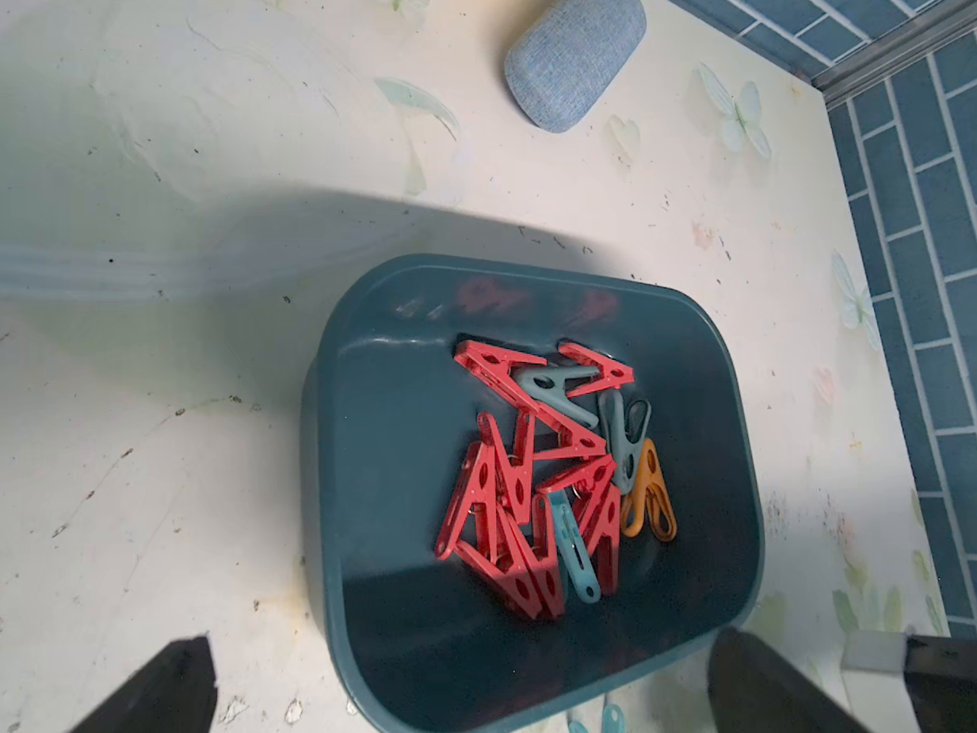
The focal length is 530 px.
With y measured upward from the image's bottom edge, is the y of the light blue clothespin seen at (x=543, y=382) greater than the y of the blue clip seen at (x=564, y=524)?
Answer:
yes
If the screen darkens row by row starting at the bottom, which of the light blue clothespin seen at (x=543, y=382) or the blue clip goes dark first?
Answer:
the blue clip
